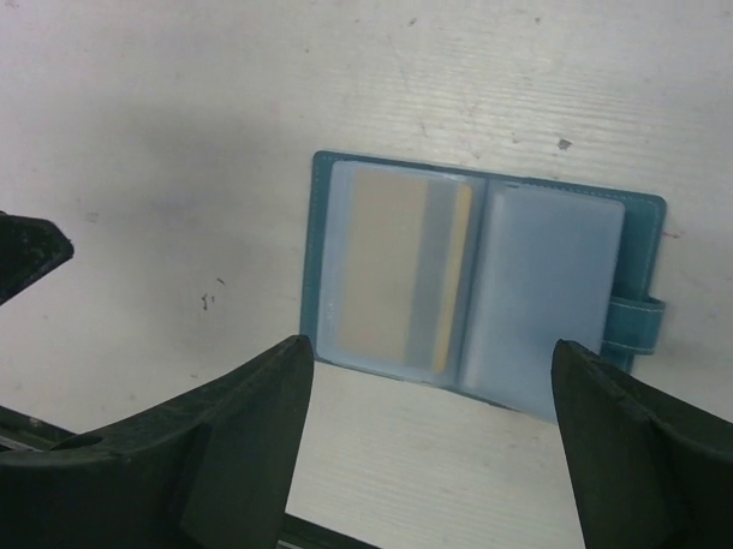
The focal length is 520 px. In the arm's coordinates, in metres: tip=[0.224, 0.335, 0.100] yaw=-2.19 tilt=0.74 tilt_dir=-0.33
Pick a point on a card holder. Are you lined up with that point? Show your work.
Card holder: pixel (488, 278)
Going straight down, the gripper lands at: (481, 297)
Gap right in the image ≈ 0.002 m
Gap up in the image ≈ 0.009 m
Image right, in the arm's axes = (cos(yaw), sin(yaw)) = (cos(-2.19), sin(-2.19)) = (-0.580, -0.814)
Image up, in the arm's axes = (-sin(yaw), cos(yaw)) = (0.814, -0.580)
Move = gap right · image right + gap up · image up = 0.002 · (-0.580, -0.814) + 0.009 · (0.814, -0.580) = (0.006, -0.007) m
Goal = tip + move = (0.224, 0.335) + (0.006, -0.007) = (0.230, 0.328) m
Length of the move = √(0.006² + (-0.007)²) = 0.009 m
Lined up (within 0.02 m)? 0.009 < 0.02, so yes
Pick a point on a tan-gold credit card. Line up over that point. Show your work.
Tan-gold credit card: pixel (398, 270)
Going straight down, the gripper lands at: (481, 297)
Gap right in the image ≈ -0.038 m
Gap up in the image ≈ 0.011 m
Image right, in the arm's axes = (cos(yaw), sin(yaw)) = (cos(-2.19), sin(-2.19)) = (-0.580, -0.814)
Image up, in the arm's axes = (-sin(yaw), cos(yaw)) = (0.814, -0.580)
Move = gap right · image right + gap up · image up = -0.038 · (-0.580, -0.814) + 0.011 · (0.814, -0.580) = (0.031, 0.025) m
Goal = tip + move = (0.224, 0.335) + (0.031, 0.025) = (0.255, 0.360) m
Length of the move = √(0.031² + 0.025²) = 0.040 m
Lined up to begin with (within 0.02 m)? 0.040 ≥ 0.02, so no
